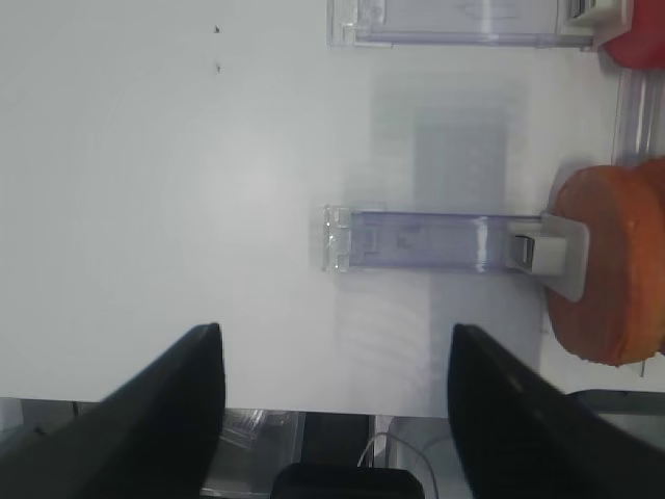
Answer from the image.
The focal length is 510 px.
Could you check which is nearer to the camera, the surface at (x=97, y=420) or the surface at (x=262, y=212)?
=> surface at (x=97, y=420)
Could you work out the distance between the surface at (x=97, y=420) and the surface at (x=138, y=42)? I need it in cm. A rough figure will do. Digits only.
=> 26
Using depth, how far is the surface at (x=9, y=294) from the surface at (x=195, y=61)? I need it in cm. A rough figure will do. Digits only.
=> 18
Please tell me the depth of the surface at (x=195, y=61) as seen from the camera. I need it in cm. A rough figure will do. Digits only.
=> 29
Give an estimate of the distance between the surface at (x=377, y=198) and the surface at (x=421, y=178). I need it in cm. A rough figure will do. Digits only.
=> 3
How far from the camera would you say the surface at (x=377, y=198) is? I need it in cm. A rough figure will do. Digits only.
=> 30
